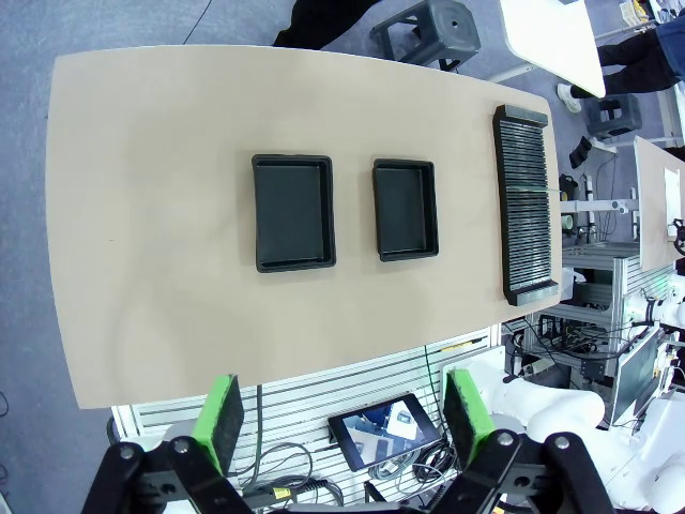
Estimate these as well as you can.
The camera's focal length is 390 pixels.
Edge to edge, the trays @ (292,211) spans 130 millimeters.
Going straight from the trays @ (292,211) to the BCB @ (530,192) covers 611 millimeters.
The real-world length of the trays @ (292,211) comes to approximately 191 millimeters.
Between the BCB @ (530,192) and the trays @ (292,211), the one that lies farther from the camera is the BCB.
